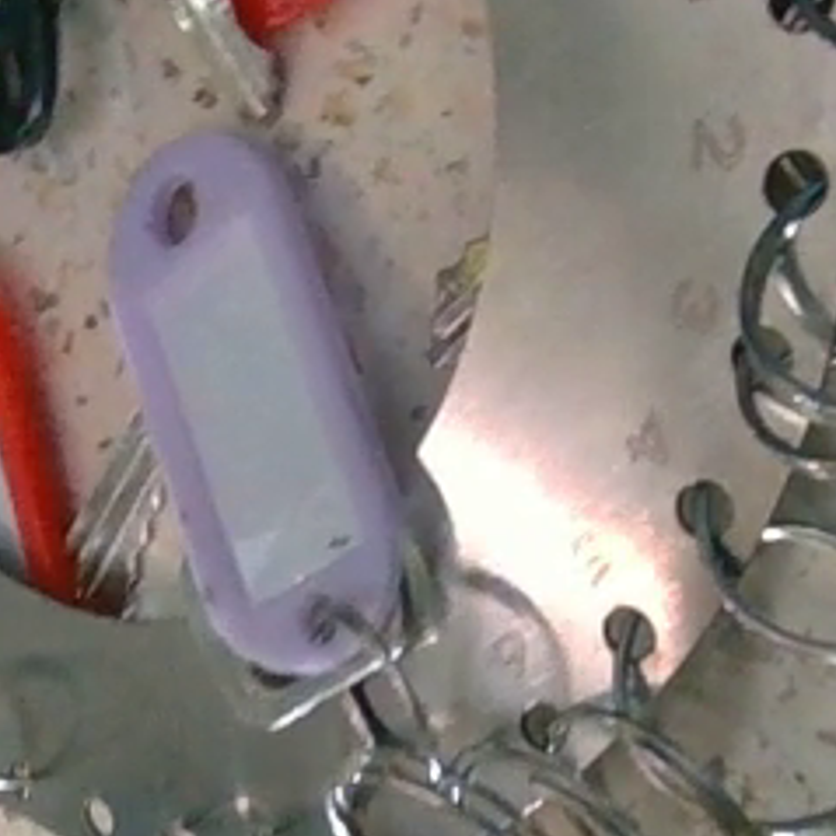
Q: What is the real-world size of the pale purple tag at its longest? Answer in centimetres. Format: JSON
A: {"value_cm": 4.9}
Q: Give me the depth of the pale purple tag. Answer in centimetres. Format: JSON
A: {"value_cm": 11.8}
